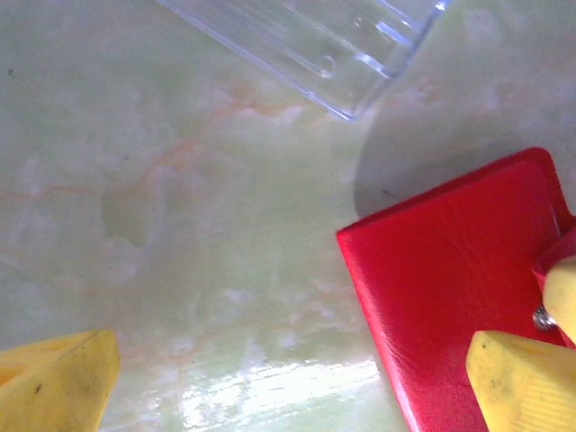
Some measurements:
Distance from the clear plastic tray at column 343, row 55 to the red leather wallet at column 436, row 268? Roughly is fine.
About 0.08 meters apart.
